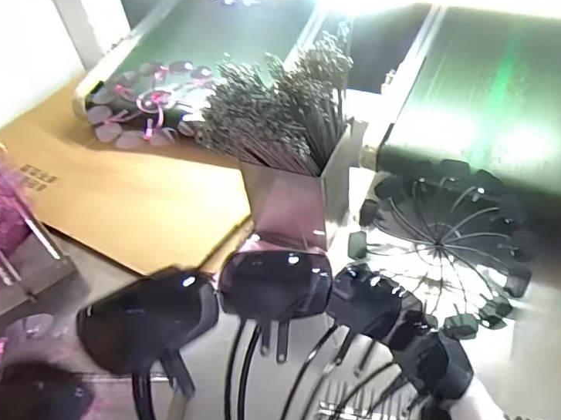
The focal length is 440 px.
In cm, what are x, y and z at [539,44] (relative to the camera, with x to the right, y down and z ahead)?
(60.5, -38.8, 92.7)

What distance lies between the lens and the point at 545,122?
81.5 cm

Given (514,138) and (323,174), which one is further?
(514,138)

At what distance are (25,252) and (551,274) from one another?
1.04 meters

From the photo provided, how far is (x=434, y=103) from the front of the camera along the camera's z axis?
911 mm

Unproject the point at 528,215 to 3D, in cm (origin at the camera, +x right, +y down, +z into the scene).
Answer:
(45.9, 1.0, 74.6)

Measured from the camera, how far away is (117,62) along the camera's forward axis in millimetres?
1233

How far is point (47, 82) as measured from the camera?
1.23 m

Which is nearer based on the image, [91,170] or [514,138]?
[514,138]

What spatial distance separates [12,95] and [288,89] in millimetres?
770

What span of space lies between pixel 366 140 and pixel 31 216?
0.64m

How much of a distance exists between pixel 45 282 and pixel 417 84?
0.82m

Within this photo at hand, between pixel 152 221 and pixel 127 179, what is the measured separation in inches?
5.11

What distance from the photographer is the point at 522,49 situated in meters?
0.94

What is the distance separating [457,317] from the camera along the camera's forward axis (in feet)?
2.42

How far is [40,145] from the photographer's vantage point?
1.14 metres

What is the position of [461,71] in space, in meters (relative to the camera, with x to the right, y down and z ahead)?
(0.414, -0.317, 0.942)

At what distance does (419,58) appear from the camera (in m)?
0.98

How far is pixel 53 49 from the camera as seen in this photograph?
48.82 inches

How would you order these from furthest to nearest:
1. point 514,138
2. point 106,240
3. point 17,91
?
1. point 17,91
2. point 106,240
3. point 514,138

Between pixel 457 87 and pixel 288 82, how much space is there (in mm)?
491

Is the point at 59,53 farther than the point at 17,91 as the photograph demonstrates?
Yes

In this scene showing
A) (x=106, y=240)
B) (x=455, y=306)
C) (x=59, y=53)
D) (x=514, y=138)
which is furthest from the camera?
(x=59, y=53)
